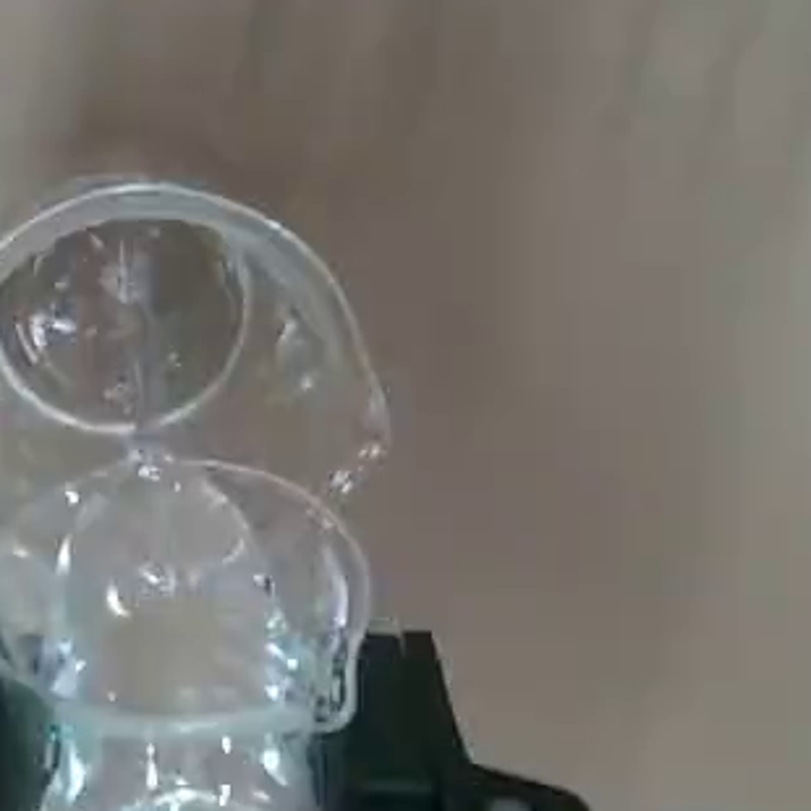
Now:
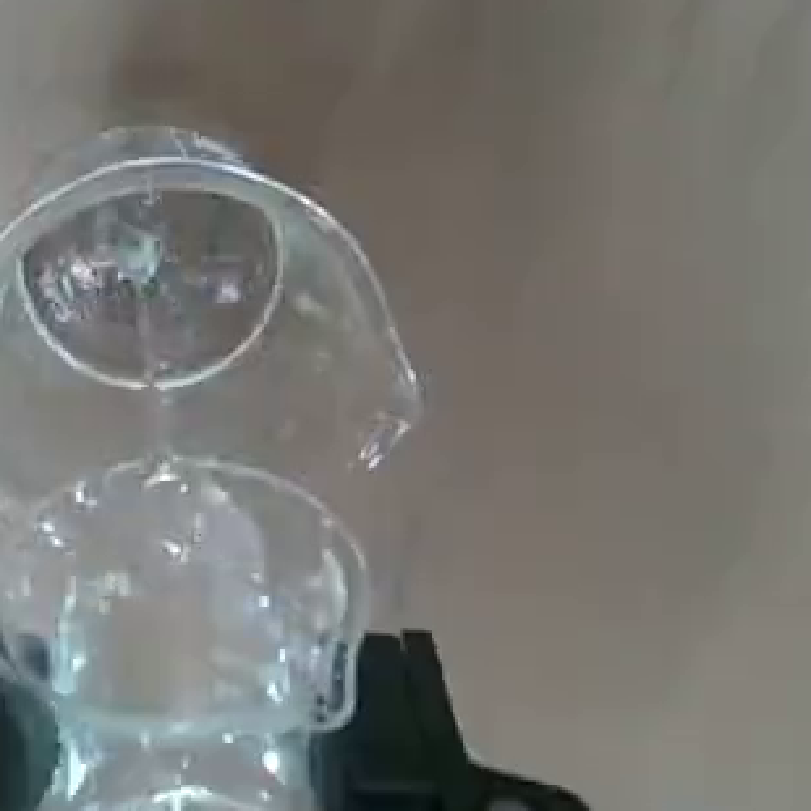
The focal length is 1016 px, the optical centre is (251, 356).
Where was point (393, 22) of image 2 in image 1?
[350, 74]
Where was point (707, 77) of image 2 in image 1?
[648, 126]
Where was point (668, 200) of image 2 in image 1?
[615, 243]
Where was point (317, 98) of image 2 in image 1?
[279, 147]
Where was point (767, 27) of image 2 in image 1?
[702, 80]
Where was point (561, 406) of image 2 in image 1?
[520, 445]
